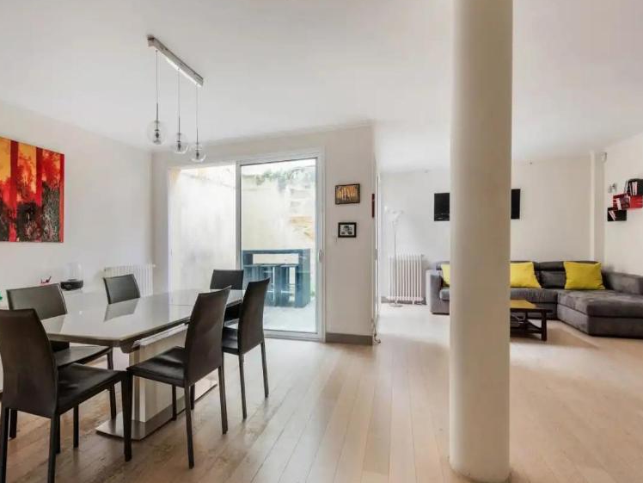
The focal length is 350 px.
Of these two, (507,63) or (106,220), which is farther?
(106,220)

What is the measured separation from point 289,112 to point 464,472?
11.0 feet

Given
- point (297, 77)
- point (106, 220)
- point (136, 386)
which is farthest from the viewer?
point (106, 220)

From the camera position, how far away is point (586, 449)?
223 centimetres

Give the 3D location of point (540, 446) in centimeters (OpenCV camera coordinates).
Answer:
(127, 122, 224)

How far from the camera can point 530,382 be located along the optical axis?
324 cm

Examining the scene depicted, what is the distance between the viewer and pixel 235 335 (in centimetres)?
274

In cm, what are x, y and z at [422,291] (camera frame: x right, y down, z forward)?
(190, 98, 709)

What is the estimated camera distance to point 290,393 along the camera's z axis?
278 centimetres

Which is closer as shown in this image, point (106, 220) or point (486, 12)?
point (486, 12)

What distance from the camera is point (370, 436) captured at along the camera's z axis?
2.23 metres

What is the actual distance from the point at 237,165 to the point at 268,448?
11.6 ft

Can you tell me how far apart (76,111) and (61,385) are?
3.03 metres

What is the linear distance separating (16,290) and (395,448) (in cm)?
265

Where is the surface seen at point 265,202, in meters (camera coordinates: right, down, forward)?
(-0.79, -0.52, 4.62)

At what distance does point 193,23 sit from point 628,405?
4.06 metres

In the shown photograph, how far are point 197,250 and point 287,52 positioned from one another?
362cm

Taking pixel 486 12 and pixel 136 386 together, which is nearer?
pixel 486 12

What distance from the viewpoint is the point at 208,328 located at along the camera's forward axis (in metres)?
2.03

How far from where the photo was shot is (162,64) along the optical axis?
2613 mm

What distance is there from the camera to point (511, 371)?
138 inches

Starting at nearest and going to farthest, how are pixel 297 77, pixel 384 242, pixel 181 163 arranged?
pixel 297 77 → pixel 181 163 → pixel 384 242

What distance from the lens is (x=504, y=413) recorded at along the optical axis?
1.85 meters
